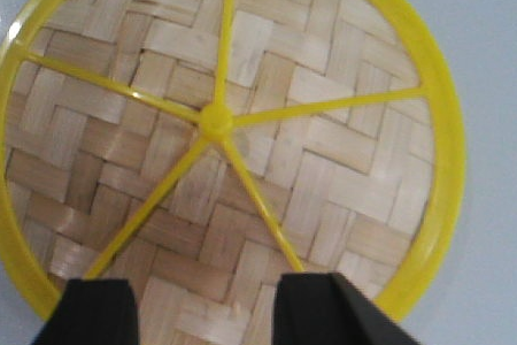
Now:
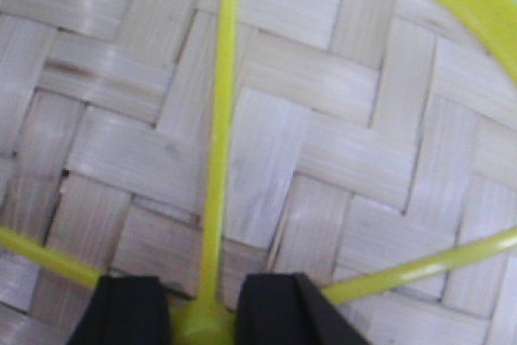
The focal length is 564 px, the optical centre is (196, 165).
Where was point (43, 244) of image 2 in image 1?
[129, 86]
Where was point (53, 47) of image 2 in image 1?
out of view
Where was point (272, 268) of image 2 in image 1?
[253, 98]
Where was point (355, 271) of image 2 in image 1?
[297, 102]
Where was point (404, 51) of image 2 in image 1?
out of view
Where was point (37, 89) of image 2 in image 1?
[128, 11]
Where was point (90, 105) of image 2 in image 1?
[156, 17]
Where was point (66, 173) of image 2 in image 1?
[142, 50]
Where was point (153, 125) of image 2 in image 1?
[190, 27]
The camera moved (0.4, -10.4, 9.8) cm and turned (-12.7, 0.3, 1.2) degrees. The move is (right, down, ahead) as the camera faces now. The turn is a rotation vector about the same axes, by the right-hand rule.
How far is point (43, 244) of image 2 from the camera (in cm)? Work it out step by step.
Match in image 1: (129, 86)
Lens distortion: small
Corrected for the turn = (129, 86) rotated by (12.7, -0.3, -1.2) degrees = (119, -46)
Shift in y = -46 - 244 = -290 px
Pixels from centre = -46 - 165 = -211 px
Depth = (focal length * move down - pixels from centre * move ahead) / shift = (564 * (-10.4) - (-211) * 9.8) / (-290) = (-5865.6 - (-2067.8)) / (-290) = -3797.8 / (-290) = 13.1 cm
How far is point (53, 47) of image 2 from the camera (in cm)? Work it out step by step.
Match in image 1: out of view, so can't triangulate
Depth by eye: about 13.7 cm
